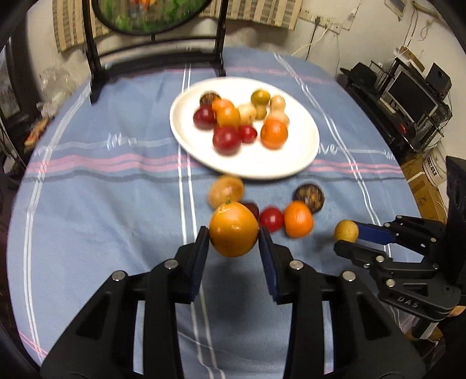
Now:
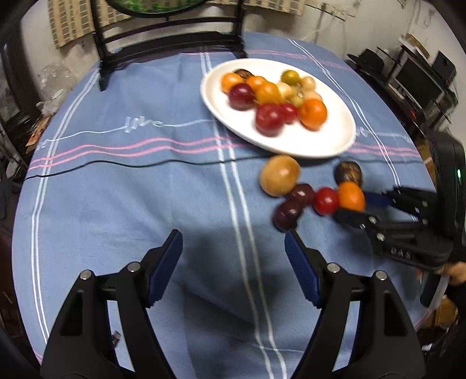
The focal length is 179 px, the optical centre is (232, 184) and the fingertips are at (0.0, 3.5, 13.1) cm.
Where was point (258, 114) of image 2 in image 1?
[216, 135]
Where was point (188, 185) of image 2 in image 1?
[149, 198]
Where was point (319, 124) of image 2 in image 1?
[280, 143]
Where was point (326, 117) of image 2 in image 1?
[286, 136]
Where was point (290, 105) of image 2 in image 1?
[249, 126]
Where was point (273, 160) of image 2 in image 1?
[219, 180]
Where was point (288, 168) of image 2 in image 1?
[230, 187]
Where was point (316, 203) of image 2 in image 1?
[261, 221]
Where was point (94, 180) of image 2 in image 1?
[78, 187]
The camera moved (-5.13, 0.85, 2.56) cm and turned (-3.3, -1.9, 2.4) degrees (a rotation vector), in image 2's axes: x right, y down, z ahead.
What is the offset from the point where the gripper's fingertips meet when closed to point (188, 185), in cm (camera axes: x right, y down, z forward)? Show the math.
Match in image 1: (149, 198)
Lens distortion: too large to triangulate
Depth ~ 19.1 cm
Right of the camera = (x - centre x) * depth / focal length = (188 - 232) * 19.1 / 179 = -4.7 cm
Down from the camera = (y - centre y) * depth / focal length = (185 - 184) * 19.1 / 179 = 0.1 cm
From the fingertips = (right, down, depth) - fingertips = (-4.7, 0.1, 19.1) - (0.0, 3.5, 13.1) = (-4.7, -3.4, 6.0) cm
Would closing now pinch that exact spot? no
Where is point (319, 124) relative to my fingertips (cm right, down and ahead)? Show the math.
Match in image 1: (280, 143)
Lens distortion: too large to triangulate
Depth ~ 22.7 cm
Right of the camera ~ 12.6 cm
Down from the camera ~ -8.7 cm
From the fingertips = (right, down, depth) - fingertips = (12.6, -8.7, 22.7) - (0.0, 3.5, 13.1) = (12.6, -12.2, 9.6) cm
Would closing now pinch that exact spot? no
